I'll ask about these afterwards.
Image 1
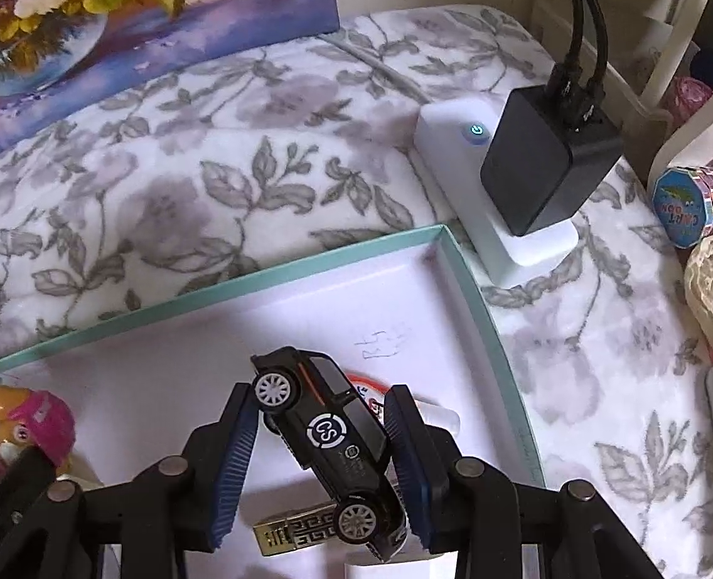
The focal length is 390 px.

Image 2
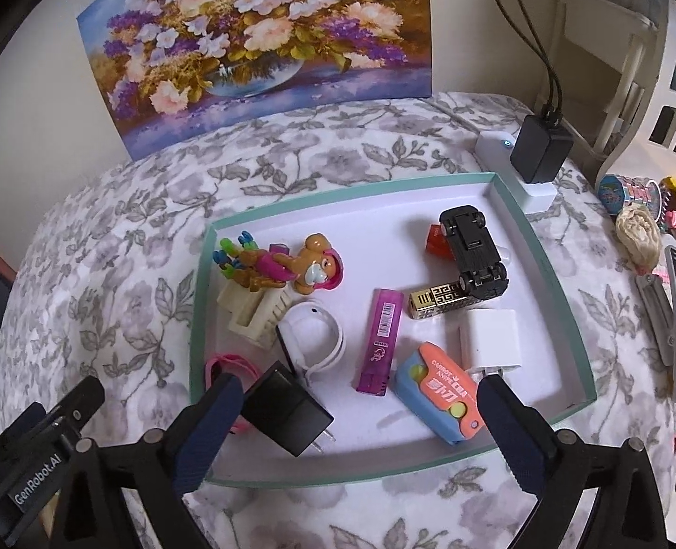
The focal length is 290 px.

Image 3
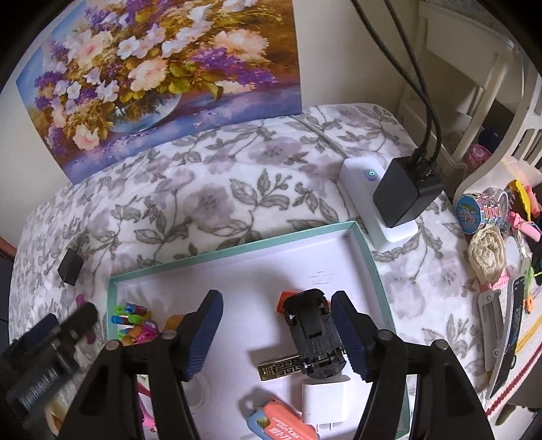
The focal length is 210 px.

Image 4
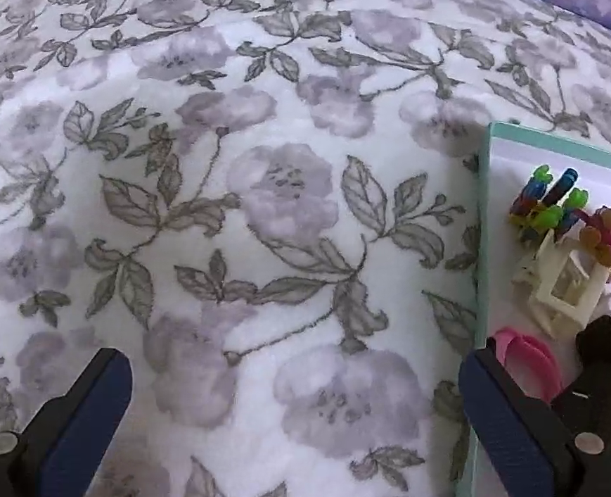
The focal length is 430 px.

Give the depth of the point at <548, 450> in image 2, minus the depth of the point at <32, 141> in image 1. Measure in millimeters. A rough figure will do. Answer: -225 mm
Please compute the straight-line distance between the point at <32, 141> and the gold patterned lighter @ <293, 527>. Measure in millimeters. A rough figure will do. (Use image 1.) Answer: 427 mm
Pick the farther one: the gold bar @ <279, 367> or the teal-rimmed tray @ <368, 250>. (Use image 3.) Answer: the teal-rimmed tray
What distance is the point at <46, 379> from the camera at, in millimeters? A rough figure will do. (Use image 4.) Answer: 202 mm
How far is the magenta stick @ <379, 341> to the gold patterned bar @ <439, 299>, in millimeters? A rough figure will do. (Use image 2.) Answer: 52 mm
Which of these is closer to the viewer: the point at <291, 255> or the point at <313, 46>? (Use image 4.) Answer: the point at <291, 255>
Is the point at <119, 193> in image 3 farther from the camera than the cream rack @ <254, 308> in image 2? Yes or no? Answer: yes
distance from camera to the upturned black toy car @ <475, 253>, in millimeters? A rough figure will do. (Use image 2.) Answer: 189 mm
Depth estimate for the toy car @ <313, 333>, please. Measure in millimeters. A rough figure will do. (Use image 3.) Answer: 142 mm
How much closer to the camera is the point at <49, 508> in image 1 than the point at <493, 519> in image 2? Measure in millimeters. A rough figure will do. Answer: 75 mm
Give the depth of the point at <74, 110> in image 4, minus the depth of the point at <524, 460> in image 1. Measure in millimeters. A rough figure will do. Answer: 141 mm
